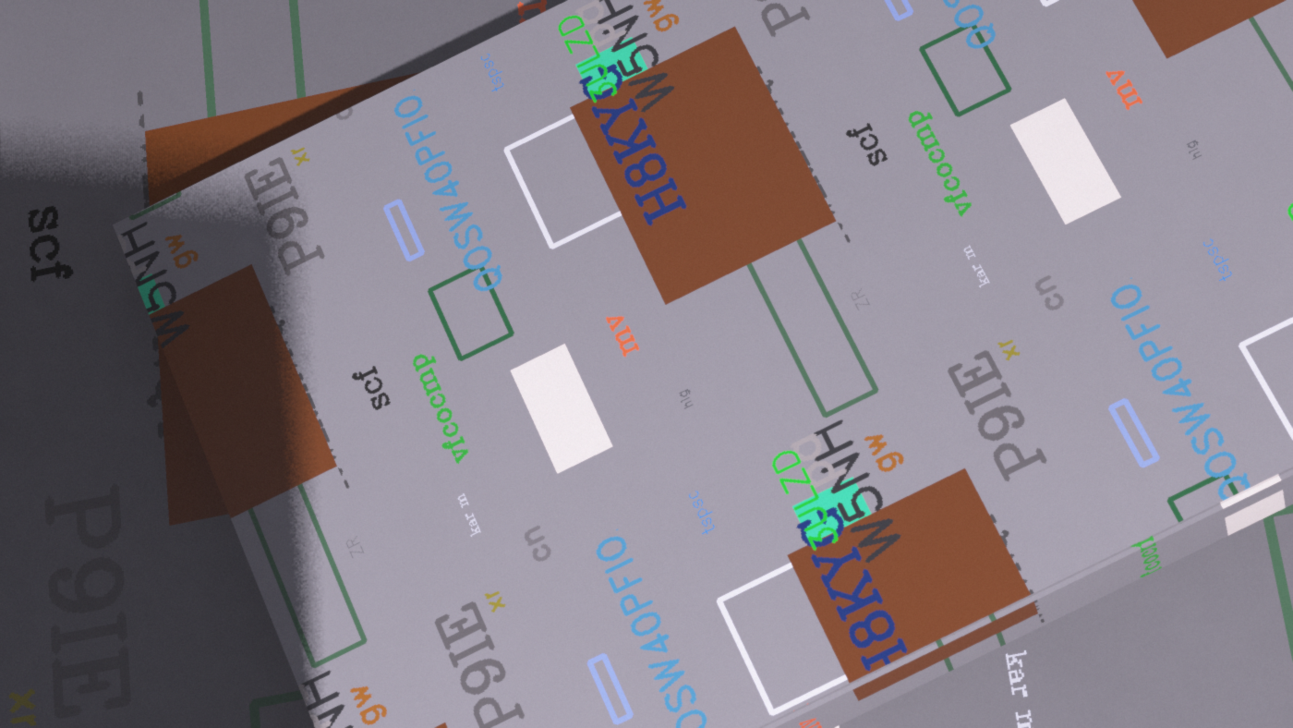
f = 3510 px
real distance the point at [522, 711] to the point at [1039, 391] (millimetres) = 110
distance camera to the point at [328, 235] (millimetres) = 684
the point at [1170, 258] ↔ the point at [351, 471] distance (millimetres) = 158
